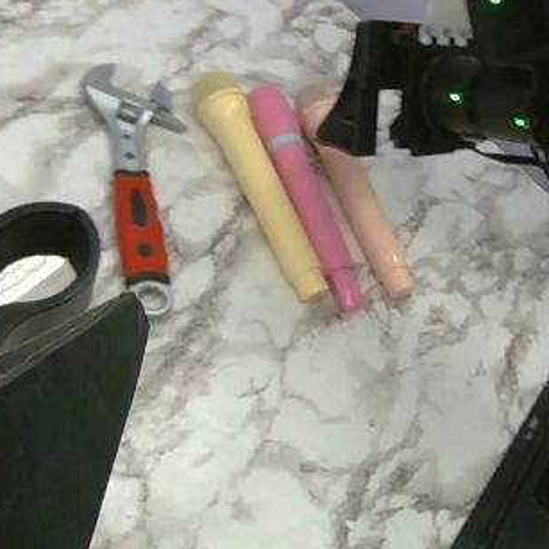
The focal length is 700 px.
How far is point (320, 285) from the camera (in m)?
0.592
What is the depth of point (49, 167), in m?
0.562
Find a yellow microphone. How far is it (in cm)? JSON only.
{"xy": [220, 101], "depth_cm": 63.5}
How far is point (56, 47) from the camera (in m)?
0.634
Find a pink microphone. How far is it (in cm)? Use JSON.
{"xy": [272, 113], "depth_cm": 65.9}
